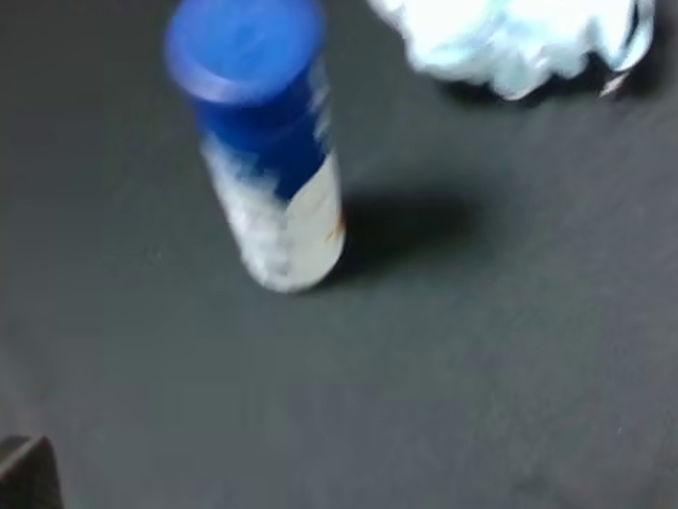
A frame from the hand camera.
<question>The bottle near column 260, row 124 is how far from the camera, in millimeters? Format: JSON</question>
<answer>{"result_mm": 299}</answer>
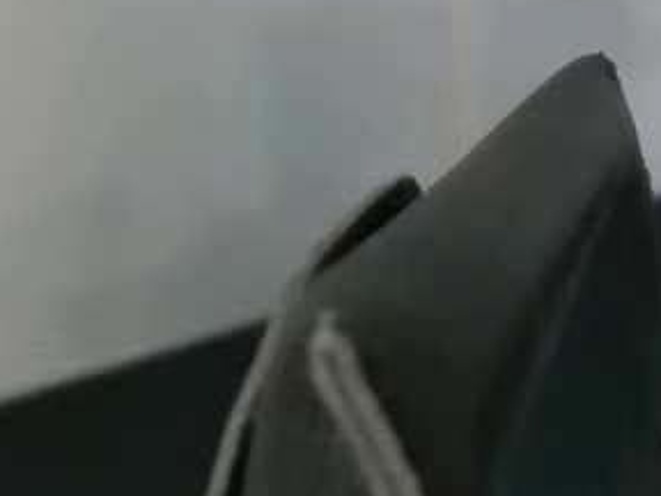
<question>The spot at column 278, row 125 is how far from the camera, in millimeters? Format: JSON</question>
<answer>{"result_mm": 428}</answer>
